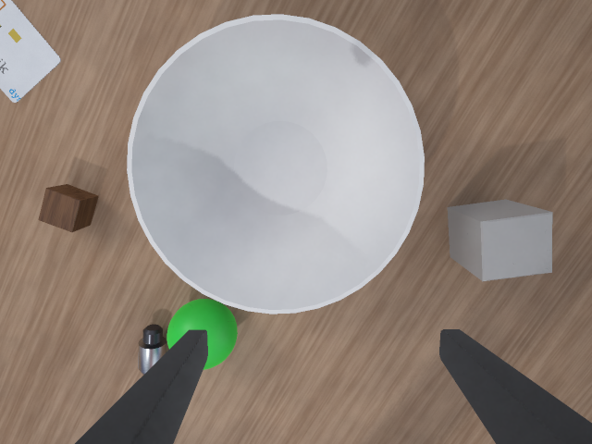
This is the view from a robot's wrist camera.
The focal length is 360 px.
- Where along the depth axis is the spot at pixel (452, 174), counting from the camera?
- About 30.3 centimetres
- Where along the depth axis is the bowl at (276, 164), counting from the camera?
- About 29.8 centimetres
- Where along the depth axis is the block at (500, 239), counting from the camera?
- About 25.4 centimetres
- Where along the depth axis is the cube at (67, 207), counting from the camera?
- About 28.3 centimetres
